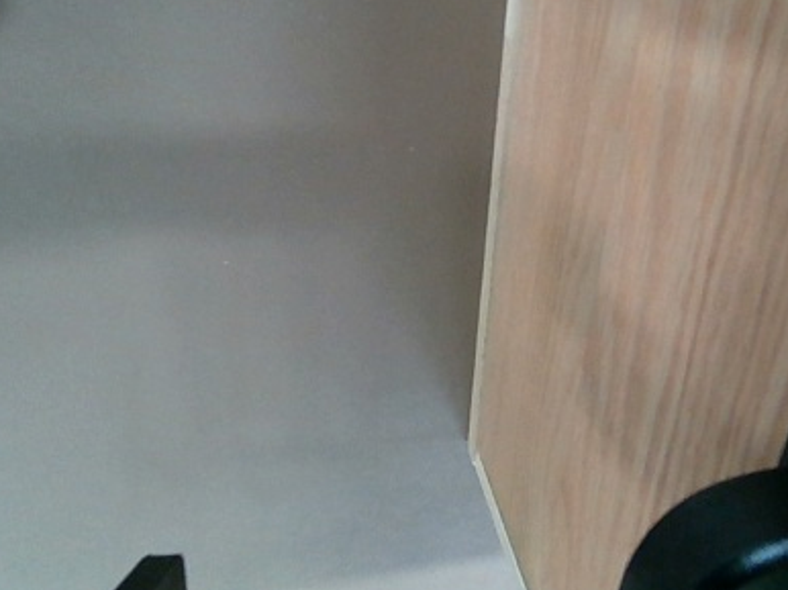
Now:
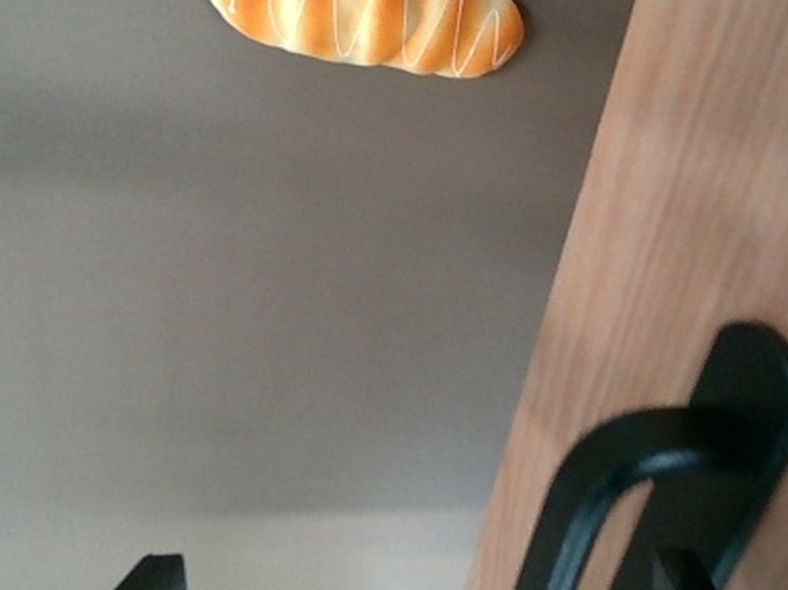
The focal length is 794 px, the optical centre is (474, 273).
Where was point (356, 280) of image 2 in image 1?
out of view
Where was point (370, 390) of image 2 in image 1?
out of view
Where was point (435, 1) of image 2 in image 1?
out of view
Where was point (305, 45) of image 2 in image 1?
out of view
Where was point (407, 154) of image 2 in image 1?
out of view
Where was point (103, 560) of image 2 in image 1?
out of view
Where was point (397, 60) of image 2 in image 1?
out of view
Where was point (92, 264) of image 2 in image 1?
out of view
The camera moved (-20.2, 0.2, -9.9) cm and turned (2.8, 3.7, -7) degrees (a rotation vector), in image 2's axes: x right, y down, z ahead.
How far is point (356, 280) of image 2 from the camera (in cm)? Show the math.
Match in image 1: out of view, so can't triangulate
Depth by eye: about 41.8 cm
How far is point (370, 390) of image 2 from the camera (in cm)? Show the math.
Match in image 1: out of view, so can't triangulate
Depth by eye: about 45.9 cm
